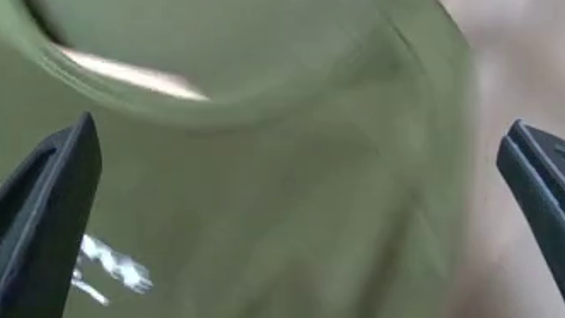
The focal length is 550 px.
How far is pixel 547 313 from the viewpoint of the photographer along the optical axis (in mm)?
761

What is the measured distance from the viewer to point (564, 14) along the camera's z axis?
56.9 centimetres

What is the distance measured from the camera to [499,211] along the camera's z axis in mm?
723

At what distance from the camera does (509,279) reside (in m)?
0.767

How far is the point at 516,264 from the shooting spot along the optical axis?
2.461 feet

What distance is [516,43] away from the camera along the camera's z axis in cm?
60.7
